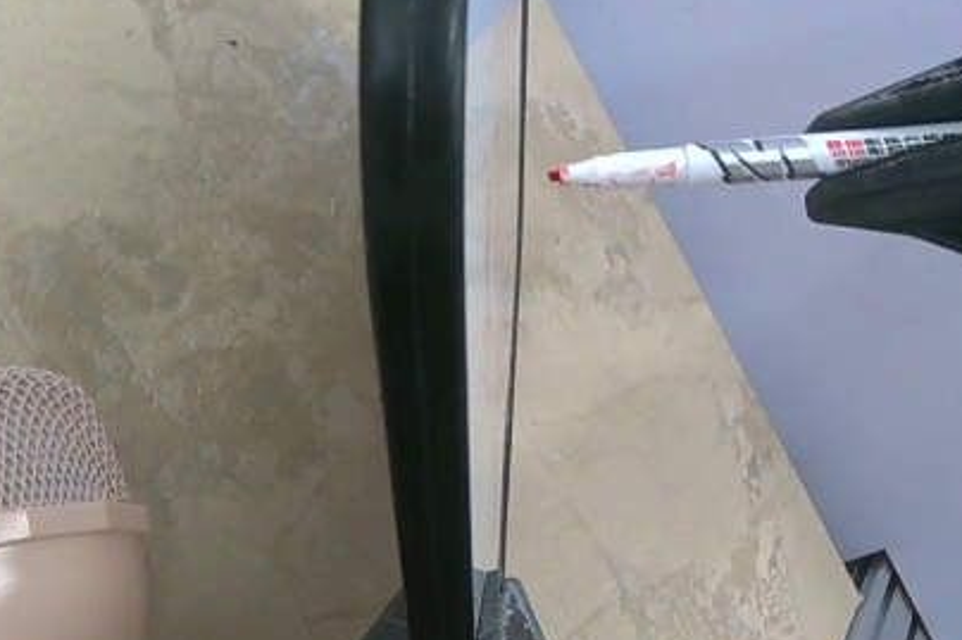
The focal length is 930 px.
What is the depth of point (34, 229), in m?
0.224
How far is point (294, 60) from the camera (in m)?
0.326
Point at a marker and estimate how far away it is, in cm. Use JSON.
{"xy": [822, 153], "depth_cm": 21.1}
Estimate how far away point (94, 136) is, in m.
0.247
